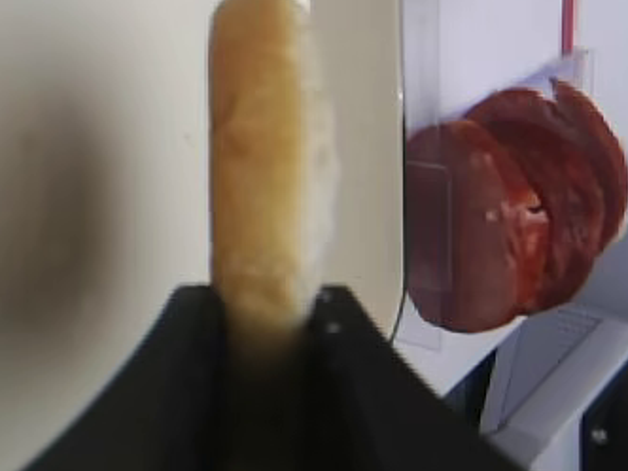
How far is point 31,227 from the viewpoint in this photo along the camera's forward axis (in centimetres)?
18.9

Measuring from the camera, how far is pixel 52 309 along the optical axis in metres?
0.20

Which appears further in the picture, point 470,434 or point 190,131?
point 190,131

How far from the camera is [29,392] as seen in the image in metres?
0.20

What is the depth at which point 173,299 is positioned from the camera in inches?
4.44

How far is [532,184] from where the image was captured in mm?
268

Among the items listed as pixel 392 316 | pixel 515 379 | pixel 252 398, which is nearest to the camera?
pixel 252 398

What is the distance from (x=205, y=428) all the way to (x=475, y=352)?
306 millimetres

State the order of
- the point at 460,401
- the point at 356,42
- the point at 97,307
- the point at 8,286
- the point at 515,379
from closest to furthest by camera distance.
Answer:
the point at 8,286 < the point at 97,307 < the point at 356,42 < the point at 460,401 < the point at 515,379

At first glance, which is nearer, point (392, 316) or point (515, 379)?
point (392, 316)

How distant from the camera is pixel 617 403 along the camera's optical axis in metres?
0.45

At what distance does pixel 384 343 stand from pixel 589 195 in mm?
206

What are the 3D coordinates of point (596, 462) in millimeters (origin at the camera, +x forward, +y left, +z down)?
(437, -125, 100)

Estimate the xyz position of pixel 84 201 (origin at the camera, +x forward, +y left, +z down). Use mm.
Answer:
(199, 50, -7)

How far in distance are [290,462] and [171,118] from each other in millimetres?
117

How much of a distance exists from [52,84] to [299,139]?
0.09m

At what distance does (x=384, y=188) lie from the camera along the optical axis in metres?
0.26

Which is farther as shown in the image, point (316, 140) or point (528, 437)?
point (528, 437)

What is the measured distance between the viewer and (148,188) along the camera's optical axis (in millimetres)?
214

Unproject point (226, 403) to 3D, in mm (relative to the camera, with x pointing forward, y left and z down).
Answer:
(113, 11, 20)

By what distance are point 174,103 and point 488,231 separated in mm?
97

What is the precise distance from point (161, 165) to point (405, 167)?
80 mm

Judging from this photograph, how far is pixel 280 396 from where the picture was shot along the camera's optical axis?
0.11 m
